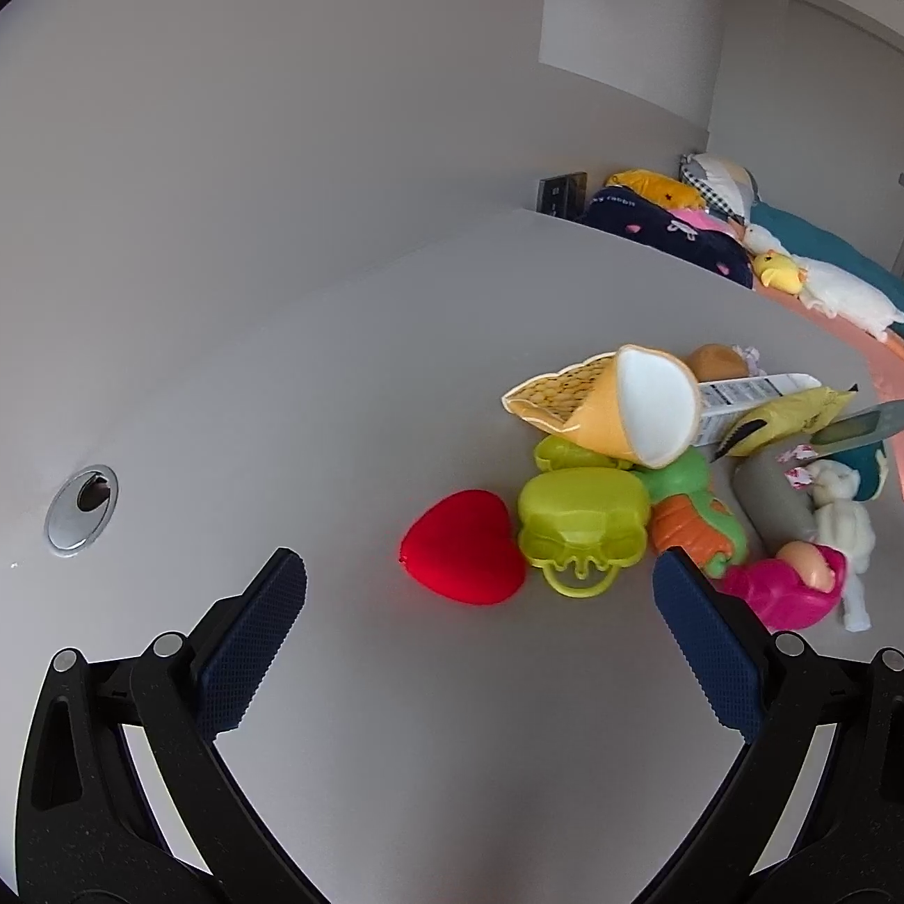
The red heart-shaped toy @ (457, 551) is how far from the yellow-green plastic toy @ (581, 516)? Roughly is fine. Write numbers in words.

Forty-nine millimetres.

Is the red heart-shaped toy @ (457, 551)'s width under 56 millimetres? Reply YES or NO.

YES.

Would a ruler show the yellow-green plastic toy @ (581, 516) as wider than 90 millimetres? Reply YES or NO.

NO.

